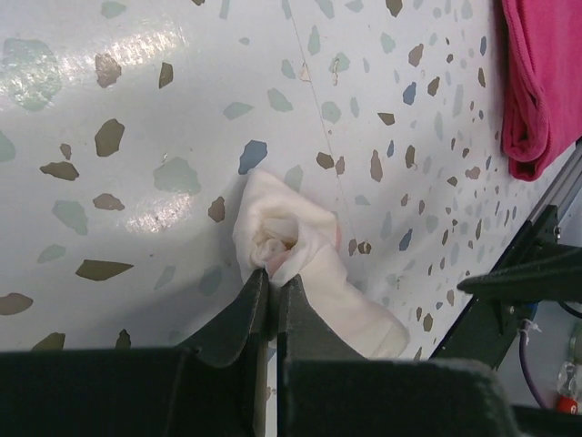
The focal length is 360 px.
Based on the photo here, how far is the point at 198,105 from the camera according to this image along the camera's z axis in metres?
0.14

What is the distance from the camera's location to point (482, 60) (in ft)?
0.99

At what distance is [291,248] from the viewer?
0.497ft

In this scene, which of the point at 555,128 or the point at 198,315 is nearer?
the point at 198,315

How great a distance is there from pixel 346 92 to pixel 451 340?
10.18 inches

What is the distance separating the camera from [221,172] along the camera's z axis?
15.5 cm

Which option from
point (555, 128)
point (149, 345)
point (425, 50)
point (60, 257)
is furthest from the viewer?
point (555, 128)

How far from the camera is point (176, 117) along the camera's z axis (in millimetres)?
139

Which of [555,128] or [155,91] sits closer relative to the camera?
[155,91]

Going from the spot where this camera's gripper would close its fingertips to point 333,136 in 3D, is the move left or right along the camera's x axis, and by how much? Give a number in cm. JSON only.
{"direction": "right", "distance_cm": 2.8}

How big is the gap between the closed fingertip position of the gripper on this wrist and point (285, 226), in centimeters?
2.3

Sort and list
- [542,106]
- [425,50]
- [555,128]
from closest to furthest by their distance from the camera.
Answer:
[425,50], [542,106], [555,128]

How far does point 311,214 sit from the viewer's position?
16.9 centimetres

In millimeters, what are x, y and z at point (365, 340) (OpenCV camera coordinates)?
(33, 57, 170)

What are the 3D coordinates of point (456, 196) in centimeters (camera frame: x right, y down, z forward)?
(13.8, -2.2, 30.5)

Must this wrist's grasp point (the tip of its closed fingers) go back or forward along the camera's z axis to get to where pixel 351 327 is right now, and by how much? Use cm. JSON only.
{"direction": "forward", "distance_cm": 1.9}

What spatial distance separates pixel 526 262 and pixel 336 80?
0.37 m

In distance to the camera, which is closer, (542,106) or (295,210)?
(295,210)

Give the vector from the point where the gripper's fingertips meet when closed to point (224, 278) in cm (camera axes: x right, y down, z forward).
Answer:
(-2.5, 0.2, 1.5)

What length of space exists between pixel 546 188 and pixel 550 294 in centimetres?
38.6

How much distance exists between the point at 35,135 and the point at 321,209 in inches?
4.55

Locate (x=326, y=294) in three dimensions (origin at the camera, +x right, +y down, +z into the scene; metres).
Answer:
(0.013, 0.033, 0.158)

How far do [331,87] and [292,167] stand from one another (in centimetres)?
5.0

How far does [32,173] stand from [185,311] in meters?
0.08

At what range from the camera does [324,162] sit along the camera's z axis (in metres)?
0.20

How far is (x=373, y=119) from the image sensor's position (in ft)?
0.72

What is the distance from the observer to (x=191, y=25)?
0.14 metres
